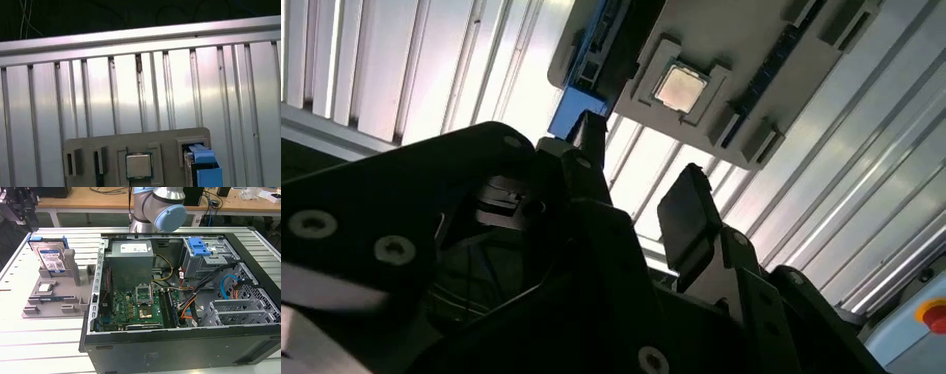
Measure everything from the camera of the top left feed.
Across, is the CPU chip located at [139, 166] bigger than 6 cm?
nope
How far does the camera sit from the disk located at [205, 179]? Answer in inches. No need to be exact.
8 in, roughly.
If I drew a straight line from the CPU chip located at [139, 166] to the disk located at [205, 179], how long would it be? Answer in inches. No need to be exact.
~6 in
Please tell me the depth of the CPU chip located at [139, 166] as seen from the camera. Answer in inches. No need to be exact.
Close to 14 in.
